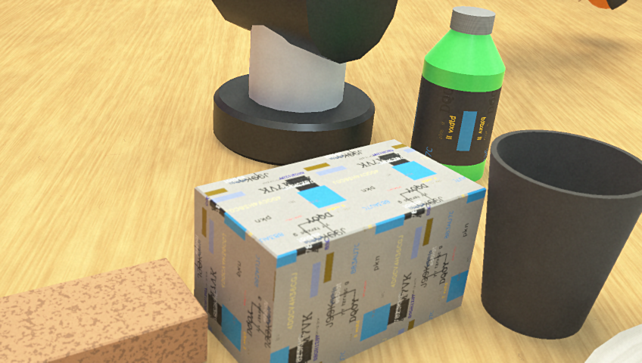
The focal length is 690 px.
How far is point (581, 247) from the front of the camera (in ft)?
1.059

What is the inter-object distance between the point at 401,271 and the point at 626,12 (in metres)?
1.019

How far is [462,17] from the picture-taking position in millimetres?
475

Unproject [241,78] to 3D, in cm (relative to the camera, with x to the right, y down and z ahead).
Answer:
(-6.7, -8.7, 58.0)

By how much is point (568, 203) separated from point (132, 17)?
0.688 metres

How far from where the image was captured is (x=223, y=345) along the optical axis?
330mm

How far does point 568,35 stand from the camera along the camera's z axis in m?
0.979

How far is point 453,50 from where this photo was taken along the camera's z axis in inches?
18.92

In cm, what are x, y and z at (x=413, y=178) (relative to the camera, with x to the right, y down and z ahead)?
(4.7, -0.2, 34.6)

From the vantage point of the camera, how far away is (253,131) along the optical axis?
1.657 ft

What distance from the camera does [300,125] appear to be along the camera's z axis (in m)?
0.500

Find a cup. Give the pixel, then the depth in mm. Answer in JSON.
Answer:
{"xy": [554, 228], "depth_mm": 320}

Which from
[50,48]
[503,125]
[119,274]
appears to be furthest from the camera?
[50,48]

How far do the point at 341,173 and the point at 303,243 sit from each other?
2.76 inches

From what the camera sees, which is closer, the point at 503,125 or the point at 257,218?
the point at 257,218

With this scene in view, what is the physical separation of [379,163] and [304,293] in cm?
9.5

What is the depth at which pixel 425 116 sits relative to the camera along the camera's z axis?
50.4cm

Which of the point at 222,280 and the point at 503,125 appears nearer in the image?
the point at 222,280

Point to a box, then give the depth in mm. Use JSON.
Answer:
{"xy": [332, 252], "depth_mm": 291}
